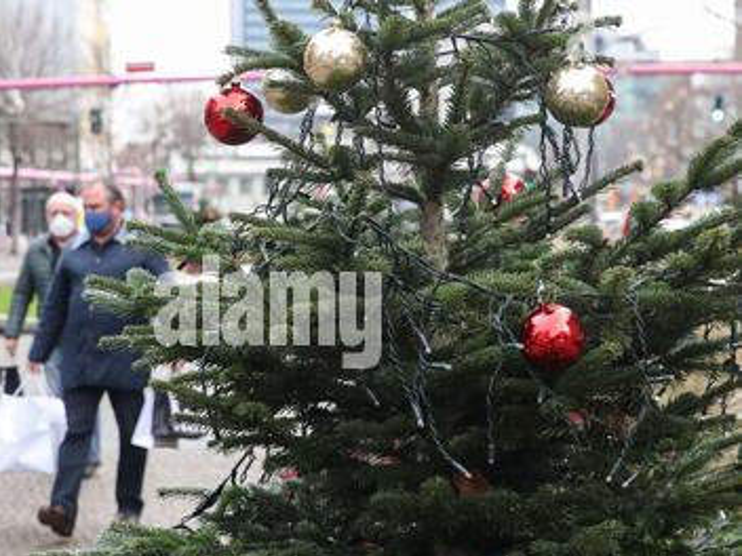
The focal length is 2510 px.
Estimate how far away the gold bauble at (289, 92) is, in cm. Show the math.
Edges: (263, 96), (311, 96)
True size ≈ 9.4 cm
Size in the image = 311 - 263 = 48 px
Distance = focal length · true size / size in the image = 2510 · 9.4 / 48 = 491.5 cm
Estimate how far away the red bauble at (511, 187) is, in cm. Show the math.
Edges: (508, 172), (508, 201)
True size ≈ 6.6 cm
Size in the image = 201 - 172 = 29 px
Distance = focal length · true size / size in the image = 2510 · 6.6 / 29 = 571.2 cm
